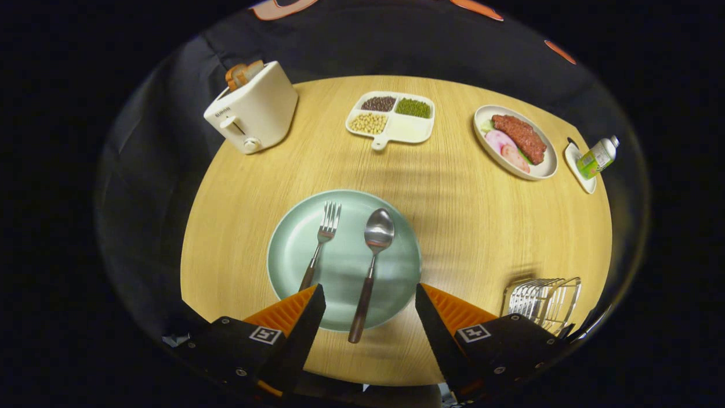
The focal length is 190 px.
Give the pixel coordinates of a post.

not in the image

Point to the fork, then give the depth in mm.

(323, 237), 258 mm

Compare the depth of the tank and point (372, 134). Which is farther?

not in the image

